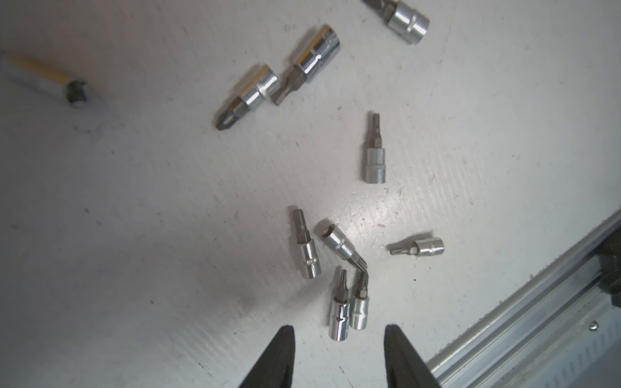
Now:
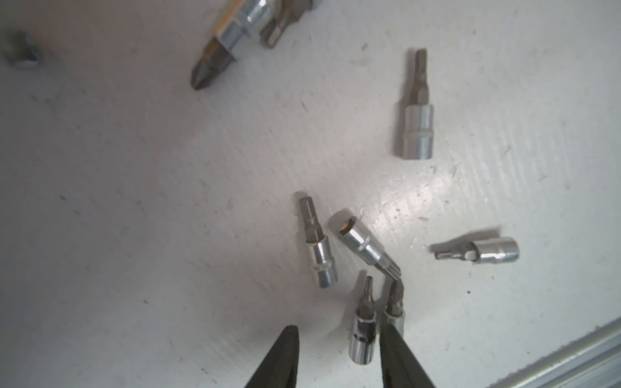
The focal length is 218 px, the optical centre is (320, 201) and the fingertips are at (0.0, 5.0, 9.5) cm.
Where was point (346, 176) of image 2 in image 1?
[326, 194]
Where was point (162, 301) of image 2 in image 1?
[168, 300]
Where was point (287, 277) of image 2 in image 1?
[279, 273]
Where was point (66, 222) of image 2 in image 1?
[87, 231]
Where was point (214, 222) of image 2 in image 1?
[222, 230]
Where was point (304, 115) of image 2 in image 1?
[297, 150]
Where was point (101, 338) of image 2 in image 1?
[102, 340]
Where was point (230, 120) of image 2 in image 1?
[241, 152]
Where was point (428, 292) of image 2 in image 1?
[386, 281]
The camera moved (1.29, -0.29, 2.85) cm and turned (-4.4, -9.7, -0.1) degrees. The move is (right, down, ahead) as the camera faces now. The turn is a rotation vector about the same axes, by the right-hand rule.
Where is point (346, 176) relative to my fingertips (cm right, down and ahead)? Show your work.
In image 1: (326, 194)
Lens distortion: small
Without the rotation = (326, 194) rotated by (4.4, 9.7, 0.1) degrees = (364, 177)
Shift in x = 364 - 346 = 18 px
Pixels from centre = 364 - 320 = 44 px
Depth = (focal length × move right - pixels from centre × move ahead) / shift = (218 × 1.29 - 44 × 2.85) / 18 = (281.22 - 125.4) / 18 = 155.82 / 18 = 8.7 cm
Right of the camera = (x - centre x) × depth / focal length = (346 - 320) × 8.7 / 218 = 1.0 cm
Down from the camera = (y - centre y) × depth / focal length = (176 - 201) × 8.7 / 218 = -1.0 cm
Offset = (right, down, depth) - fingertips = (1.0, -1.0, 8.7) - (0.0, 5.0, 9.5) = (1.0, -6.0, -0.8) cm
Would closing now pinch that exact spot? no
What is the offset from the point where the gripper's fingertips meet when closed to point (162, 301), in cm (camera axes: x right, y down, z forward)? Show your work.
In image 1: (168, 300)
Lens distortion: small
Without the rotation = (168, 300) rotated by (4.4, 9.7, 0.1) degrees = (221, 272)
Shift in x = 221 - 162 = 59 px
Pixels from centre = 221 - 320 = -99 px
Depth = (focal length × move right - pixels from centre × move ahead) / shift = (218 × 1.29 - (-99) × 2.85) / 59 = (281.22 - (-282.15)) / 59 = 563.37 / 59 = 9.5 cm
Right of the camera ≈ -7.0 cm
Down from the camera ≈ 4.1 cm
Offset = (right, down, depth) - fingertips = (-7.0, 4.1, 9.5) - (0.0, 5.0, 9.5) = (-7.0, -0.9, 0.0) cm
Would closing now pinch that exact spot? no
